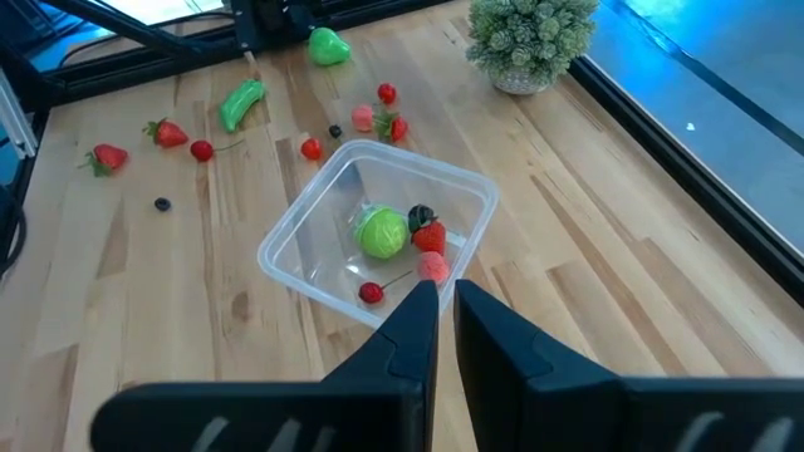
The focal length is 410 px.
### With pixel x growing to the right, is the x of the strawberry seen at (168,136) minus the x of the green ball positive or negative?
negative

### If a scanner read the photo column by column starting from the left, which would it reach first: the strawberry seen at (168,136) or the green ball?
the strawberry

